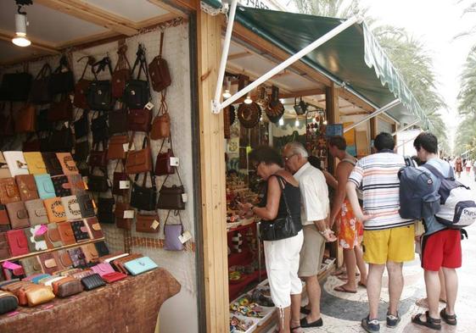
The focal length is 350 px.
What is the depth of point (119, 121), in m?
3.309
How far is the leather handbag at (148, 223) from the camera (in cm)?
313.1
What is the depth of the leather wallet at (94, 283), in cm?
203.5
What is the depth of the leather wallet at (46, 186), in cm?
281.1
